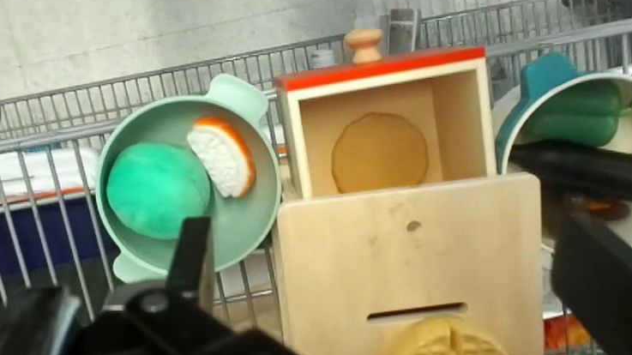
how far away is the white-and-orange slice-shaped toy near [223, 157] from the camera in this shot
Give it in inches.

Maybe 16.2 in.

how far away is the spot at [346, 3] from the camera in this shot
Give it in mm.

1118 mm, roughly.

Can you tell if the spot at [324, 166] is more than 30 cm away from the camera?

Yes

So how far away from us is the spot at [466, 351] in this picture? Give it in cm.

Approximately 35.6 cm.

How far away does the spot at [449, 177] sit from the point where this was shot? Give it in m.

Somewhere near 0.436 m.

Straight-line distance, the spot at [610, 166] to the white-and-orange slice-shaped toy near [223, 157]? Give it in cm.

They're about 26.0 cm apart.

